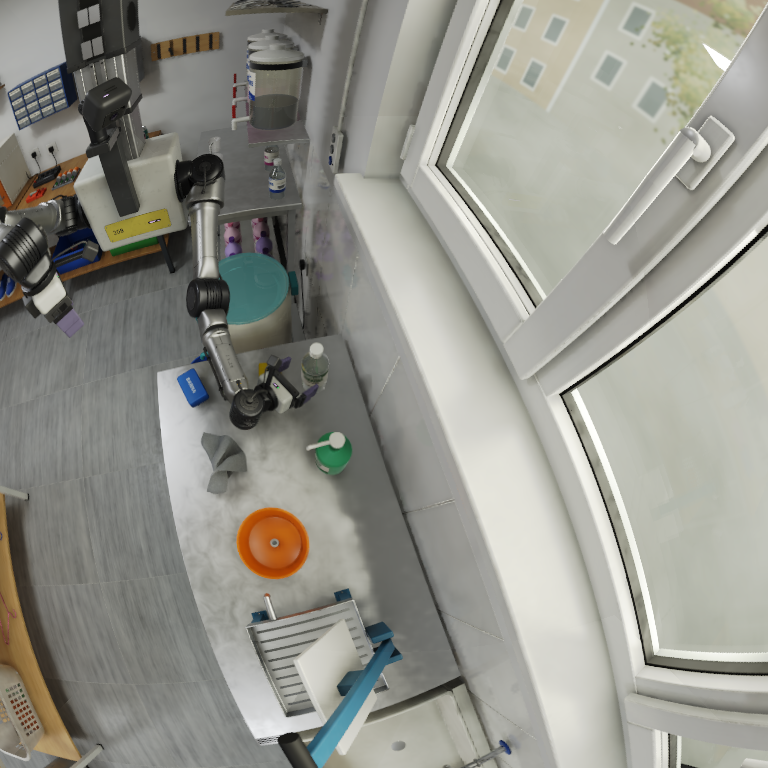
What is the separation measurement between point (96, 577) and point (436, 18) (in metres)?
2.473

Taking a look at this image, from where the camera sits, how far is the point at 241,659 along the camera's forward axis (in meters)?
0.609

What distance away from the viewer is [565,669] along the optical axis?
0.322 metres

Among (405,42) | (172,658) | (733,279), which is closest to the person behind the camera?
(405,42)

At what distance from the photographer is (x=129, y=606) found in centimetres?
115.4

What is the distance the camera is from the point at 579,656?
33.3cm

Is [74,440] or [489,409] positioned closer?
[489,409]

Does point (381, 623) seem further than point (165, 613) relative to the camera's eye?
No

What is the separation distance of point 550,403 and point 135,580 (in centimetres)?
197.7

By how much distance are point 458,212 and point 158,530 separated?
1.871 m

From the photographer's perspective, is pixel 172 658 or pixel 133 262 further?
pixel 133 262

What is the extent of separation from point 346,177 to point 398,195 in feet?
0.404

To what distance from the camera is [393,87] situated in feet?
1.536

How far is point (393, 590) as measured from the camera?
0.774 meters

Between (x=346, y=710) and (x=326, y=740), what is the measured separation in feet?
0.255

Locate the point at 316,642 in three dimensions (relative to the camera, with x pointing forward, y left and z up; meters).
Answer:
(0.452, 0.113, -0.434)

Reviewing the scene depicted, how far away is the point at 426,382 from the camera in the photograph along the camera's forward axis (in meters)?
0.473

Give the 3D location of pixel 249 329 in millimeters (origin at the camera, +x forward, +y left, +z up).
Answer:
(1081, 453, 184)

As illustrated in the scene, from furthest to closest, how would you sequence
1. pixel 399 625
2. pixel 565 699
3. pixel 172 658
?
pixel 172 658, pixel 399 625, pixel 565 699

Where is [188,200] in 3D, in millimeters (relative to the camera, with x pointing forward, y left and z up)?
(722, 526, 494)

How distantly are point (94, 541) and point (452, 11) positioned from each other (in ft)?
7.985

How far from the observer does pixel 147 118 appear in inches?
53.23

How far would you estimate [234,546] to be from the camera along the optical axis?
738mm
